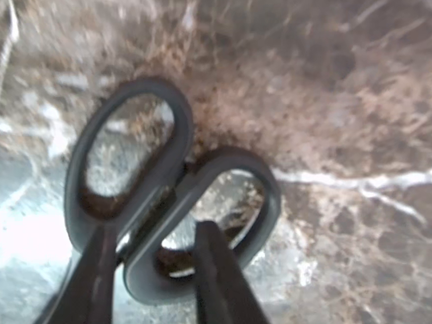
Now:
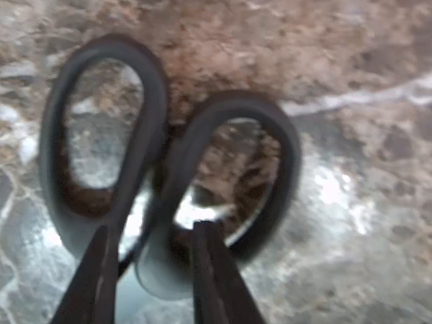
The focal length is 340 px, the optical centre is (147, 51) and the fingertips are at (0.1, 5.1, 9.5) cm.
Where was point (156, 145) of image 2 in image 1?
[173, 173]
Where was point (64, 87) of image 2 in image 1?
[111, 106]
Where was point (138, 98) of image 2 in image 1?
[163, 132]
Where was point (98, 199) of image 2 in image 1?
[103, 205]
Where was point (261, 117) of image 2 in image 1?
[257, 174]
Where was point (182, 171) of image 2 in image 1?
[186, 201]
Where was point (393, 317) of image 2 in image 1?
out of view
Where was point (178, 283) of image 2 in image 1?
[156, 291]
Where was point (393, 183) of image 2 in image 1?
[334, 251]
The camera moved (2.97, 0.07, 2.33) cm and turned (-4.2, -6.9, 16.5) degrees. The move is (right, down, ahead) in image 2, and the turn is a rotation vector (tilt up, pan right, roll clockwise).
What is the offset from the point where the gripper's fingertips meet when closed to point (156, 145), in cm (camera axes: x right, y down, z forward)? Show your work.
Same point in image 1: (173, 173)
Lens distortion: small
With the camera's turn undone = (173, 173) rotated by (4.2, 6.9, -16.5) degrees = (244, 130)
Disparity in x = 244 − 156 = 88 px
Pixels from centre = 244 − 147 = 97 px
Depth = (focal length × move right − pixels from centre × move ahead) / disparity = (340 × 2.97 − 97 × 2.33) / 88 = (1009.8 − 226.01) / 88 = 783.79 / 88 = 8.9 cm
Right of the camera ≈ 0.2 cm
Down from the camera ≈ 2.3 cm
From the fingertips = (right, down, depth) − fingertips = (0.2, 2.3, 8.9) − (0.1, 5.1, 9.5) = (0.1, -2.8, -0.6) cm
Would the fingertips close on that exact spot? no
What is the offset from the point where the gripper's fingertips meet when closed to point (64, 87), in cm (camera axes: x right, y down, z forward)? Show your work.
Same point in image 1: (111, 106)
Lens distortion: small
With the camera's turn undone = (111, 106) rotated by (4.2, 6.9, -16.5) degrees = (165, 83)
Disparity in x = 165 − 64 = 101 px
Pixels from centre = 165 − 147 = 18 px
Depth = (focal length × move right − pixels from centre × move ahead) / disparity = (340 × 2.97 − 18 × 2.33) / 101 = (1009.8 − 41.94) / 101 = 967.86 / 101 = 9.6 cm
Right of the camera = (x − centre x) × depth / focal length = (64 − 147) × 9.6 / 340 = -2.3 cm
Down from the camera = (y − centre y) × depth / focal length = (87 − 51) × 9.6 / 340 = 1.0 cm
From the fingertips = (right, down, depth) − fingertips = (-2.3, 1.0, 9.6) − (0.1, 5.1, 9.5) = (-2.4, -4.1, 0.1) cm
Would the fingertips close on that exact spot? no
